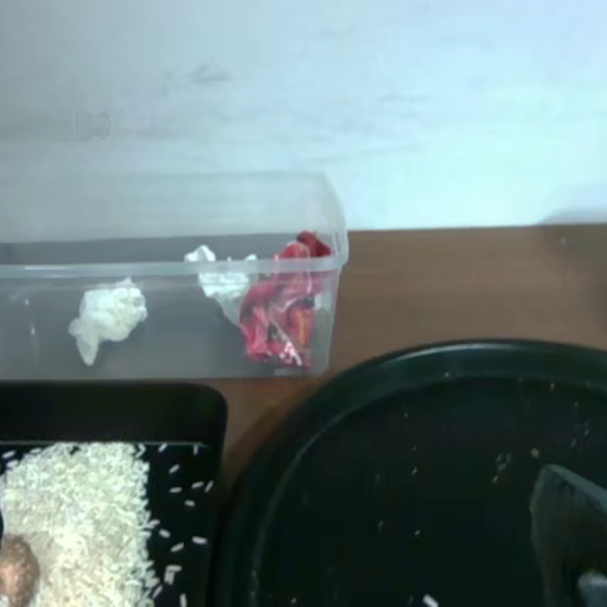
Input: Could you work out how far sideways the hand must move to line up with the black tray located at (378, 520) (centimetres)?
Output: 5.8 centimetres right
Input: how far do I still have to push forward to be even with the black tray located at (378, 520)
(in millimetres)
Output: 140 millimetres
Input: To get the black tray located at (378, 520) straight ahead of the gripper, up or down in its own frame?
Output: down
